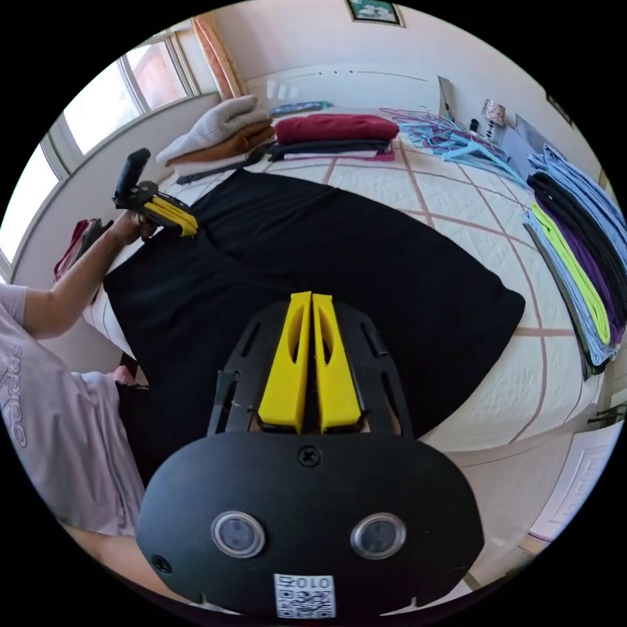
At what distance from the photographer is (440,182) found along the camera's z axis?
282mm

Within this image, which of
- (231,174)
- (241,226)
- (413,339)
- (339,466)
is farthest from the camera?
(231,174)

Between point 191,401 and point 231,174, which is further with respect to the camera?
point 231,174

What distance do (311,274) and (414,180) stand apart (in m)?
0.336

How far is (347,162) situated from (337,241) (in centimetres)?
30.7

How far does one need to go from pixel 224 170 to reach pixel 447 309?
70.1cm

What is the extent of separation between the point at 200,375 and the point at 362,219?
0.308m

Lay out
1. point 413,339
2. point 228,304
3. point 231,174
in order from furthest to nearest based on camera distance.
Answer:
1. point 231,174
2. point 228,304
3. point 413,339

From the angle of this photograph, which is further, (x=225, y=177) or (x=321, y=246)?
(x=225, y=177)

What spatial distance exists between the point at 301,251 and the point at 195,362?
20.0 cm

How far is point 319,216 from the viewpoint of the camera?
259 mm

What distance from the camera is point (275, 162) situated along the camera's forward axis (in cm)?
39.6

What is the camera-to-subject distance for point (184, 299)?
0.235 meters

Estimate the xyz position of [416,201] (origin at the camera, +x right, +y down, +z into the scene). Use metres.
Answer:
(0.184, -0.214, 0.257)

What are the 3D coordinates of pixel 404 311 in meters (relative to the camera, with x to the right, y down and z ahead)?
(0.099, -0.011, 0.186)

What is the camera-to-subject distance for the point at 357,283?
206mm

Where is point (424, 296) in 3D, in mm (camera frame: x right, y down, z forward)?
(128, -28, 187)

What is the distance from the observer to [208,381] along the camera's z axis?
18.8 centimetres

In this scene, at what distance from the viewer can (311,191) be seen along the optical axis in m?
0.294

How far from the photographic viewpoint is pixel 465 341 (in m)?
0.160

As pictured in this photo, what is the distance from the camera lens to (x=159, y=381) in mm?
199

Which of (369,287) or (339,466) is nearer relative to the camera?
(339,466)

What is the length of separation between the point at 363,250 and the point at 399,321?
0.104 meters
